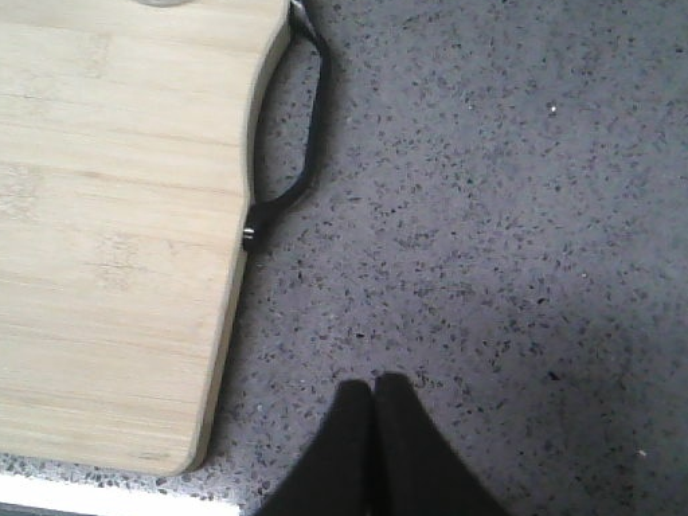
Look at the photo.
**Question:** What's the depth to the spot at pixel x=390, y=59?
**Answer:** ~277mm.

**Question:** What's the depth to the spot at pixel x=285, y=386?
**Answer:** ~242mm.

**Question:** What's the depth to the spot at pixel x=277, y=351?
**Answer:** ~245mm.

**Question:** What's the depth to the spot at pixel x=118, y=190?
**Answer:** ~246mm.

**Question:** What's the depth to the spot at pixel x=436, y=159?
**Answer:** ~264mm.

